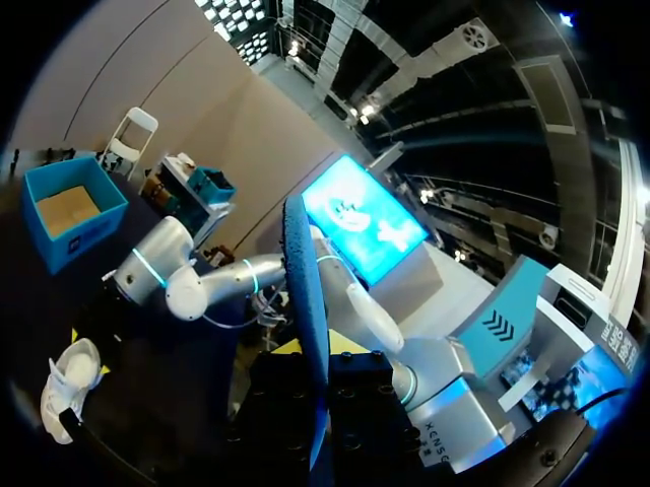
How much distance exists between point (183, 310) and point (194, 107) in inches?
101.15

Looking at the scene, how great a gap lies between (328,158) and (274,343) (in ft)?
6.587

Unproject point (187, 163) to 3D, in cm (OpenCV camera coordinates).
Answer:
(-121.1, -75.8, 153.0)

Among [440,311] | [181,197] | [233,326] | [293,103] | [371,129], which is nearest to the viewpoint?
[233,326]

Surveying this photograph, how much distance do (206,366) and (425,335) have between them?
256.5 centimetres

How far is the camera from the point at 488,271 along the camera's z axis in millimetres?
6524

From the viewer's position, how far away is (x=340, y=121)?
7.045 meters

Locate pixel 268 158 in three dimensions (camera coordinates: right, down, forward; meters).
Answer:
(-0.580, -0.956, 2.094)

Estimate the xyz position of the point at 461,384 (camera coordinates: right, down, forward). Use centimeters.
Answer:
(27.3, 26.8, 29.5)

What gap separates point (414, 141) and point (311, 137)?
543.4 cm

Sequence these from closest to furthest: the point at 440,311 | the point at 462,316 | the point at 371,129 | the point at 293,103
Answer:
the point at 293,103 < the point at 462,316 < the point at 440,311 < the point at 371,129

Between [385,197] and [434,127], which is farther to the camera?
[434,127]

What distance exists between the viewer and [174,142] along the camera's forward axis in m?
1.945

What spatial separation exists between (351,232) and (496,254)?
745.1 centimetres

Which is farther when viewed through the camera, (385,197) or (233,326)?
(385,197)

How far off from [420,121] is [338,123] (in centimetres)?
314.9

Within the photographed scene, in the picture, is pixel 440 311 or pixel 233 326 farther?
pixel 440 311

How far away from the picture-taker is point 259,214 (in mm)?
2221

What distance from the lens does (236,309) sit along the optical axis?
0.881 metres

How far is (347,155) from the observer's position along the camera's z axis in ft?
5.964

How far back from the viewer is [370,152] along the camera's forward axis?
765.9cm

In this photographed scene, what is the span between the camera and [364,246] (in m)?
1.781

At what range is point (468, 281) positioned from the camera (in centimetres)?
246.5
